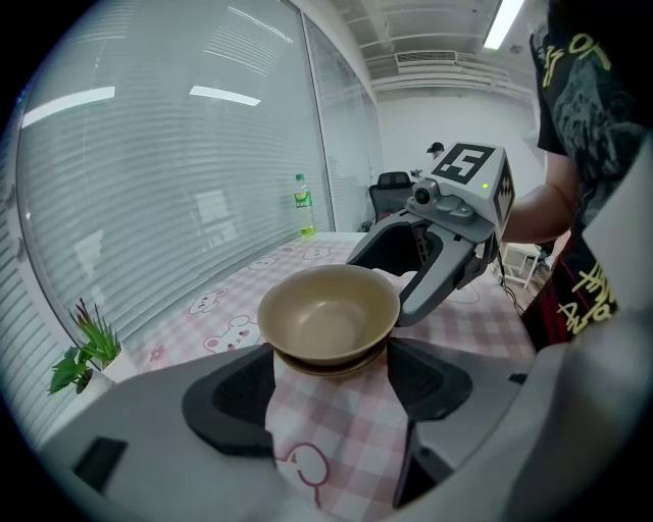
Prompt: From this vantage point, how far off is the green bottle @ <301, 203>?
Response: approx. 558 mm

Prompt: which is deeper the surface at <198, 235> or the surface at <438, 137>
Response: the surface at <438, 137>

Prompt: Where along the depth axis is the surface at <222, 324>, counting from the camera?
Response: approx. 214 mm

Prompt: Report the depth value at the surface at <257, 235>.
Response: approx. 491 mm

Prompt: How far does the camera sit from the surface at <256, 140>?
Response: approx. 409 mm

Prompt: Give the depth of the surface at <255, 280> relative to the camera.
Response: approx. 336 mm

